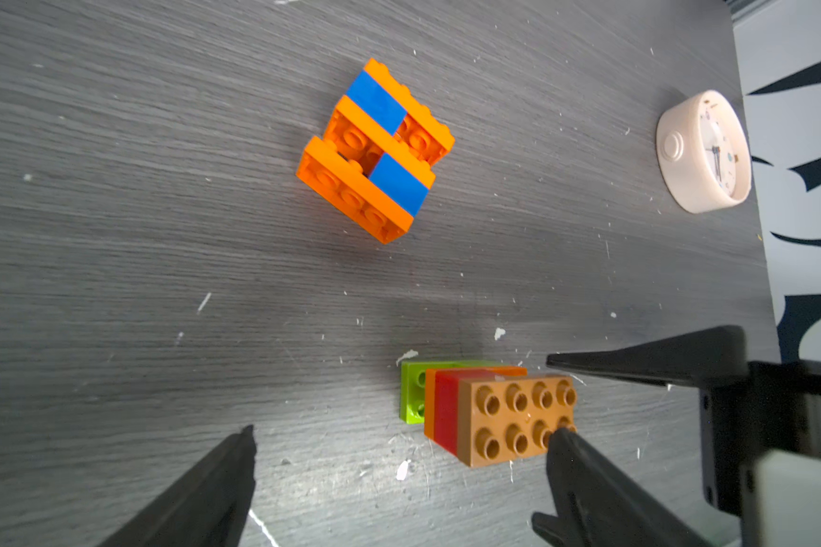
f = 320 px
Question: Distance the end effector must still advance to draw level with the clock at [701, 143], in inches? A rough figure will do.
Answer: 12

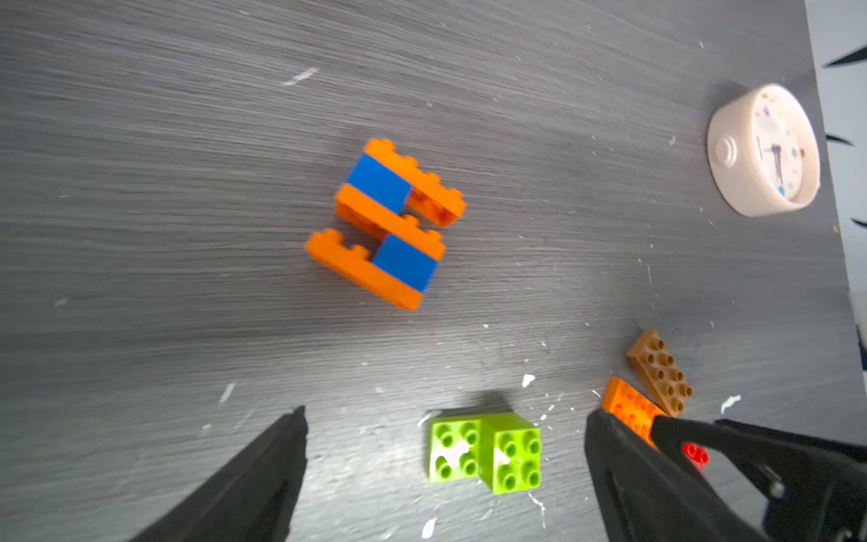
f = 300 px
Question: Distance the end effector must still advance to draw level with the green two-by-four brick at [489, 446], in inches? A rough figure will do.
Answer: 2

